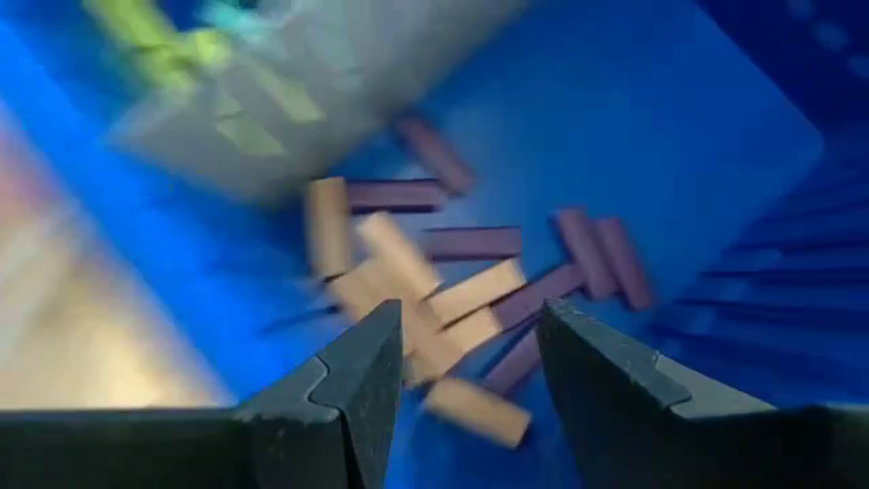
**Would pushing the pinkish-purple block at pixel (619, 251) toward the gripper mean moving it leftward in the camera's view?**
yes

**To start with the leftmost of the two items in the image, which should the arm pick up, the pinkish-purple block at pixel (619, 251) or the purple block at pixel (451, 243)?**
the purple block

